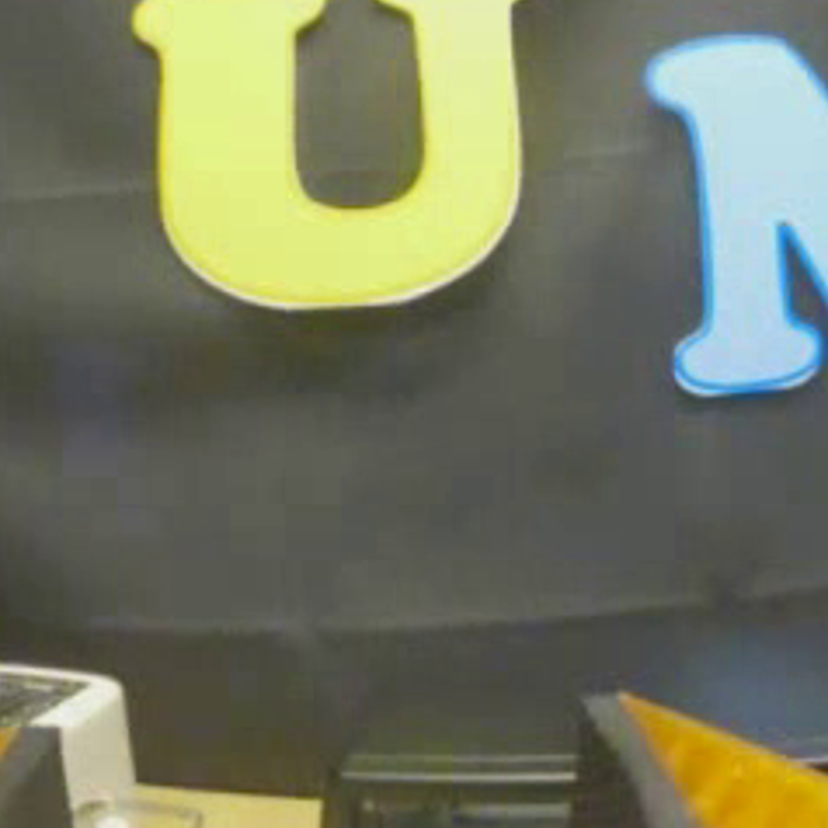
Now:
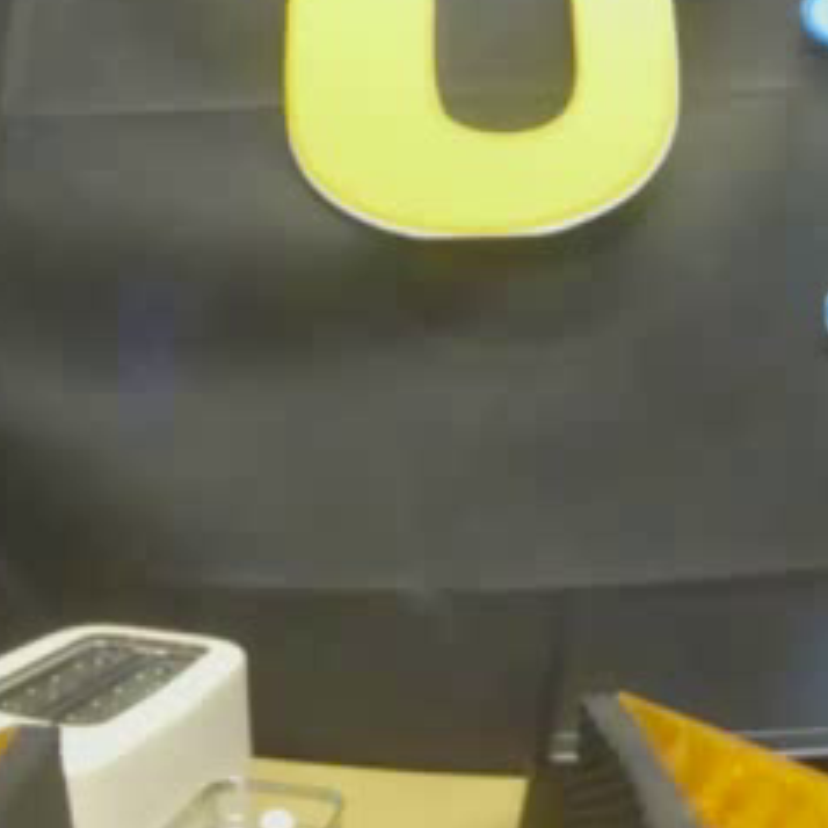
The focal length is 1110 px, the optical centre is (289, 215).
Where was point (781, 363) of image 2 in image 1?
[633, 413]
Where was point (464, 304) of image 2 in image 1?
[332, 366]
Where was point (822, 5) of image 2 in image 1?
[666, 70]
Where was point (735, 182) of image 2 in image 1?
[585, 244]
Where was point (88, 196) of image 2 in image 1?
out of view
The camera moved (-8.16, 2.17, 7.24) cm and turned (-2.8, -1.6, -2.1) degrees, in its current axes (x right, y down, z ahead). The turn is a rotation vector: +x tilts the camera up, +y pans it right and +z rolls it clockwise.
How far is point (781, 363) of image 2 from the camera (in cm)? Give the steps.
In image 1: (633, 413)
Lens distortion: too large to triangulate
Depth by eye ~ 76.2 cm
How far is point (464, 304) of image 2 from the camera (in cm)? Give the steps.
In image 1: (332, 366)
Lens distortion: too large to triangulate
Depth by eye ~ 82.3 cm
